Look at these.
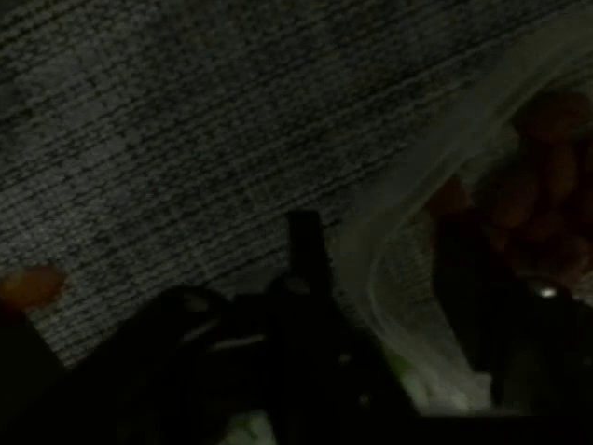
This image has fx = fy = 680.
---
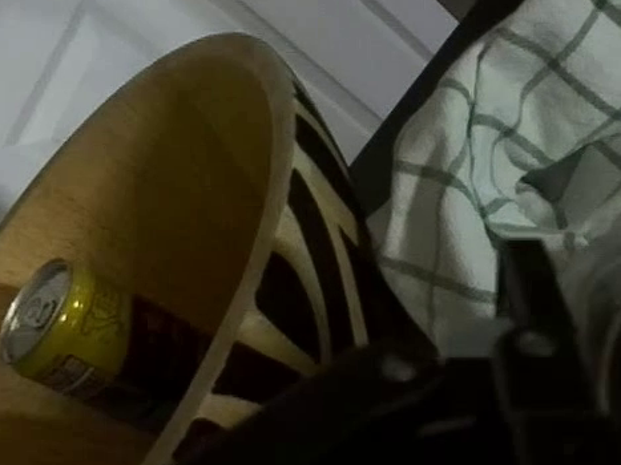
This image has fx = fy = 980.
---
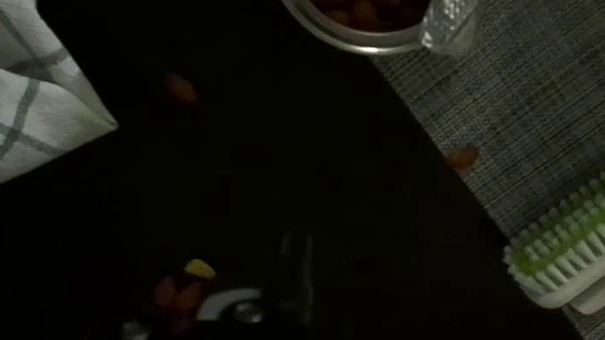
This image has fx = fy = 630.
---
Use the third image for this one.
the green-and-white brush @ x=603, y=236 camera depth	31 cm
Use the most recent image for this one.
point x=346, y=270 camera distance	36 cm
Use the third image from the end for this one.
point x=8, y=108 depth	16 cm
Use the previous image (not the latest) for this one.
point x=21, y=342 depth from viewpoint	46 cm
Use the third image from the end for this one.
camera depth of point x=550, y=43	17 cm
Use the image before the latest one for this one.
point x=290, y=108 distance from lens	40 cm
